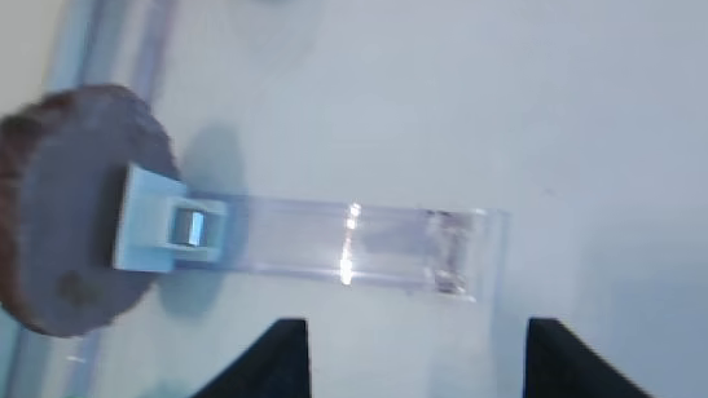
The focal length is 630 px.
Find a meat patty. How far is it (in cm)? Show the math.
Pixel: (71, 204)
Opposite edges: (89, 85), (89, 331)
Apparent size = 331 - 85 = 246 px
Real size ≈ 8.3 cm
Distance = focal length · real size / apparent size = 630 · 8.3 / 246 = 21.3 cm
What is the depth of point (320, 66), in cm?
27.4
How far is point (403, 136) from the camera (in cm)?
26.5
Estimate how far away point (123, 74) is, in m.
0.286
